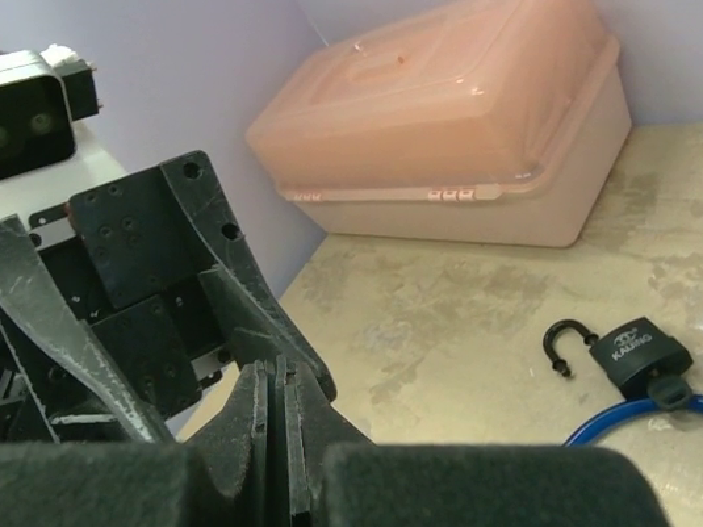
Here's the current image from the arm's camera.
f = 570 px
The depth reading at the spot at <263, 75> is 82.2 cm.
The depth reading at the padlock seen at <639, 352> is 46.7 cm.
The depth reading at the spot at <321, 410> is 11.1 cm.
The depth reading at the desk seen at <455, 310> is 64.6 cm.
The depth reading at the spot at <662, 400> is 44.4 cm.
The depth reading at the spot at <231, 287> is 20.7 cm.
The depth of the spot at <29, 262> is 18.9 cm.
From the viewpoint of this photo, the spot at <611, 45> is 59.3 cm away.
